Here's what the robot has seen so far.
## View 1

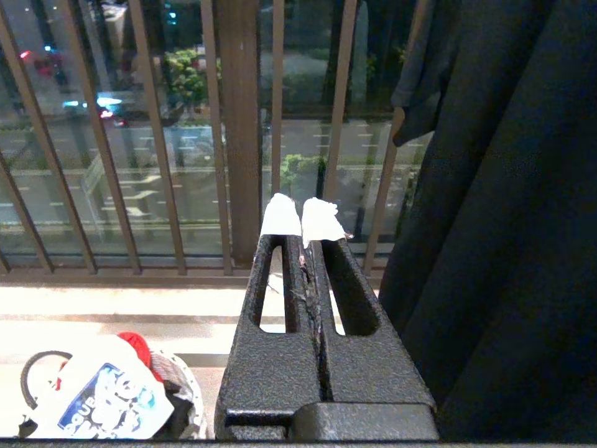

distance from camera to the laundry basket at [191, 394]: 81.2 centimetres
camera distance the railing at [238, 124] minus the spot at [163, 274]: -27.6 centimetres
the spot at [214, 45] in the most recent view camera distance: 77.6 centimetres
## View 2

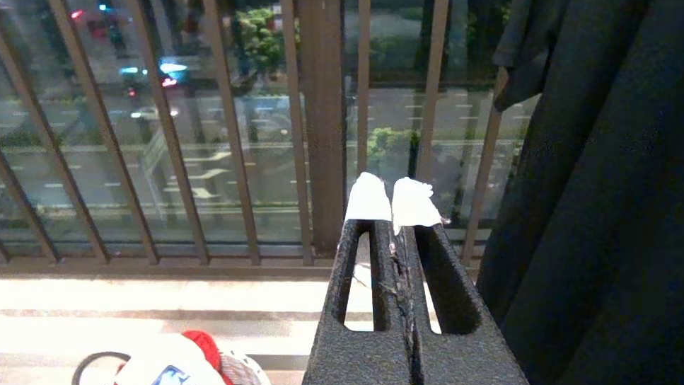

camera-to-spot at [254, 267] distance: 116.4 centimetres
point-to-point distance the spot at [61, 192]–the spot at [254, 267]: 50.9 centimetres
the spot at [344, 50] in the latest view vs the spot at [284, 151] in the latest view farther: the spot at [284, 151] in the latest view
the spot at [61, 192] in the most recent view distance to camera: 112.7 centimetres
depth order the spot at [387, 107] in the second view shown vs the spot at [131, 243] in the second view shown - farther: the spot at [131, 243] in the second view shown
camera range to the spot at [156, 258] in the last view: 118.8 centimetres
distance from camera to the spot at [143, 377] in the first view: 74.4 centimetres
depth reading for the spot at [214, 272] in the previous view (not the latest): 115.0 centimetres
